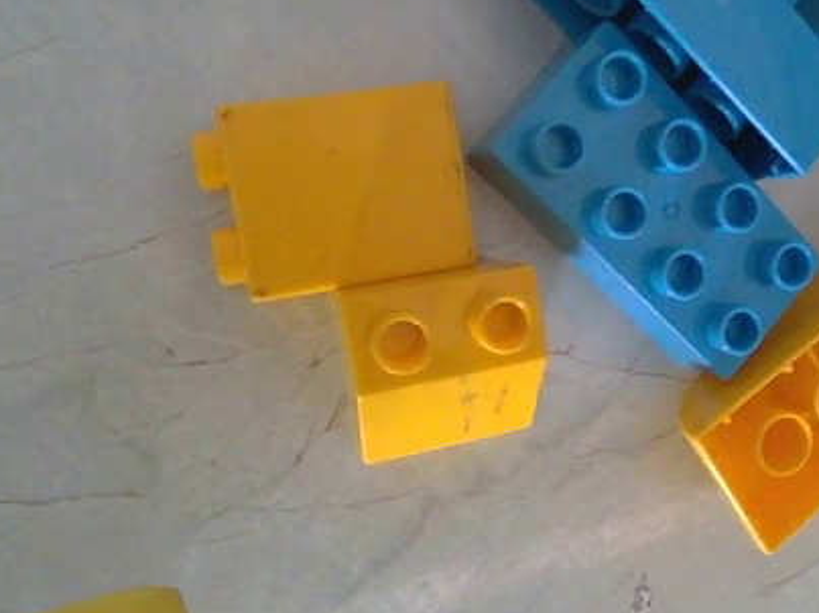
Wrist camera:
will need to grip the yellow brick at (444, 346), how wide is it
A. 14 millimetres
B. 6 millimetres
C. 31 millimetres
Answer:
C.
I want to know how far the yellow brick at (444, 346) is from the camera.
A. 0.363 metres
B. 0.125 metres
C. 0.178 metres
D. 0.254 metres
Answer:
B.
